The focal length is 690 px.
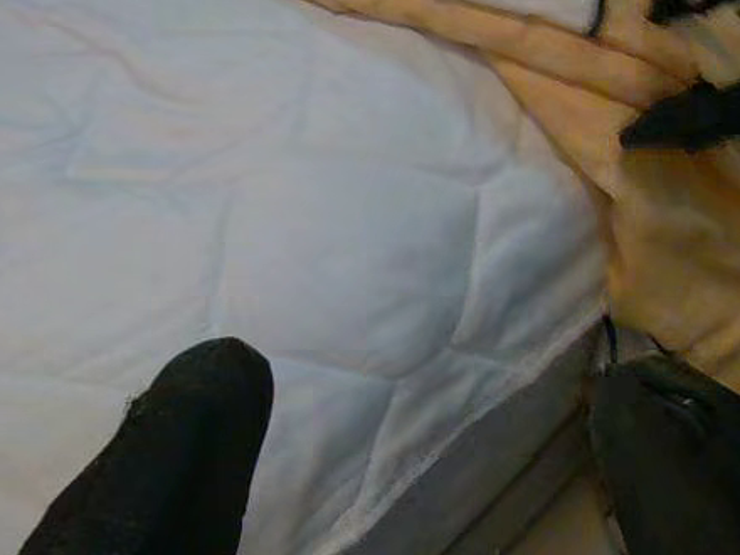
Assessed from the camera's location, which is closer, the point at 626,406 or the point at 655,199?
the point at 626,406

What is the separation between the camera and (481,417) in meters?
0.37

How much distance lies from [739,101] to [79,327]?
0.29m

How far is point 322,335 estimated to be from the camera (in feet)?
1.00

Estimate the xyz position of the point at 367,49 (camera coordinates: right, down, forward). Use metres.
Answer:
(-0.001, -0.121, 0.377)

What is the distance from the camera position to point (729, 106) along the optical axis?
28.7cm

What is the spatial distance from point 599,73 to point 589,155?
3.9 centimetres

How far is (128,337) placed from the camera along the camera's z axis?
0.29m

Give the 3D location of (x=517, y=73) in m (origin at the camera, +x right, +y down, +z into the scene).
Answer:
(0.075, -0.103, 0.358)

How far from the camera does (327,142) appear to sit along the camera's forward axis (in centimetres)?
34.7

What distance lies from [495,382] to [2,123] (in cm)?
29.7

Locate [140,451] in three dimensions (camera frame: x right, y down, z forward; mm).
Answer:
(-24, 18, 71)

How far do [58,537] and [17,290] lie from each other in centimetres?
28.2

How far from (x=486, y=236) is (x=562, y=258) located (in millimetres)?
50

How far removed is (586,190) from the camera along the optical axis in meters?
0.37

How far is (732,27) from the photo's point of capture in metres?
0.28

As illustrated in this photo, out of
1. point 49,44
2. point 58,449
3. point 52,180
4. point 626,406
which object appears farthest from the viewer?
point 49,44

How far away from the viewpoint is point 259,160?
342mm

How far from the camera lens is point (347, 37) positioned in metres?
0.38

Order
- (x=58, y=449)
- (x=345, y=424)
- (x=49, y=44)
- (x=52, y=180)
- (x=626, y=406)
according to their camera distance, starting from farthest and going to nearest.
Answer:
1. (x=49, y=44)
2. (x=52, y=180)
3. (x=345, y=424)
4. (x=58, y=449)
5. (x=626, y=406)

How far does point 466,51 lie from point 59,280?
23.5 cm

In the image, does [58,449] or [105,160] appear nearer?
[58,449]

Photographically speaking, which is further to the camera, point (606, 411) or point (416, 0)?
point (416, 0)
